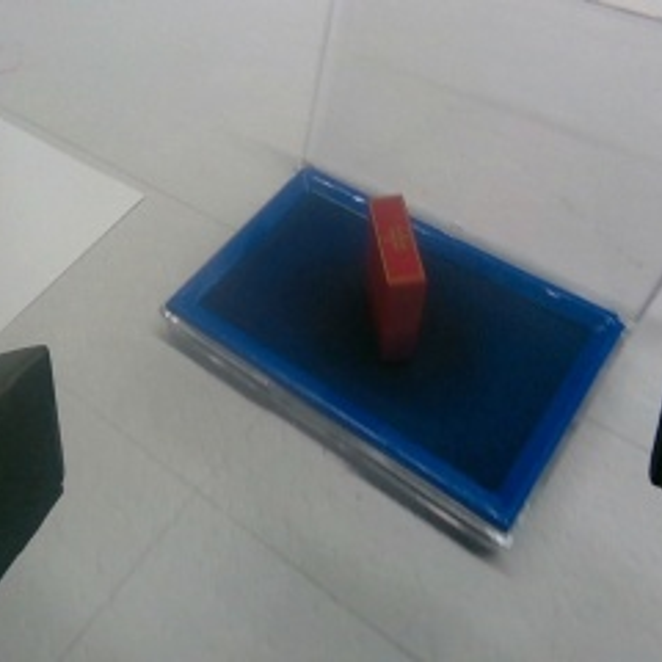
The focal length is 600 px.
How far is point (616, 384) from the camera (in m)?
0.200
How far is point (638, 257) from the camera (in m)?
0.213
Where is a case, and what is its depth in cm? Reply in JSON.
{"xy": [486, 415], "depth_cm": 18.2}
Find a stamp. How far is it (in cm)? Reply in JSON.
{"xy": [395, 274], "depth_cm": 16.1}
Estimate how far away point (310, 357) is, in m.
0.197
